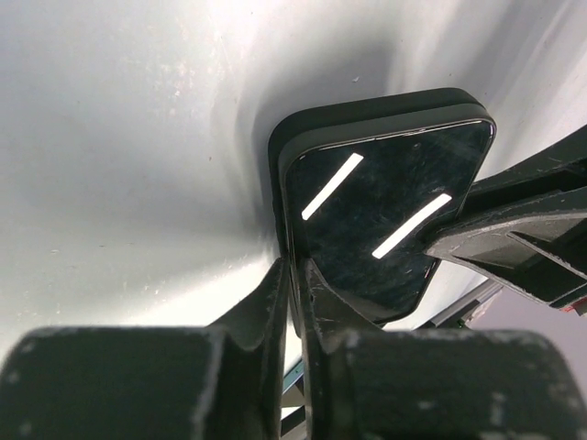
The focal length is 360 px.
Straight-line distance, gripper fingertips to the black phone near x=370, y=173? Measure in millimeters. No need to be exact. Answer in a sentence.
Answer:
Right now, the black phone is 51 millimetres from the gripper tips.
